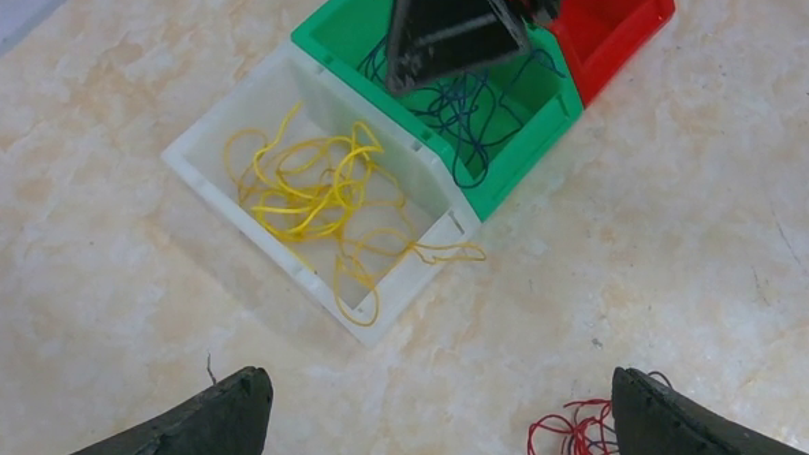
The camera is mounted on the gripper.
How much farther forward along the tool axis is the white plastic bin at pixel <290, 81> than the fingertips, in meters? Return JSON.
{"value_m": 0.310}
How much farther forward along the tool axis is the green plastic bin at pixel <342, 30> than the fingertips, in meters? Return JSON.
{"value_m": 0.355}
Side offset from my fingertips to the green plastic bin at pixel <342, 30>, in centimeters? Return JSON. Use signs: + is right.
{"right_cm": -7.2}
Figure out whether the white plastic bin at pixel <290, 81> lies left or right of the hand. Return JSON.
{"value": "left"}
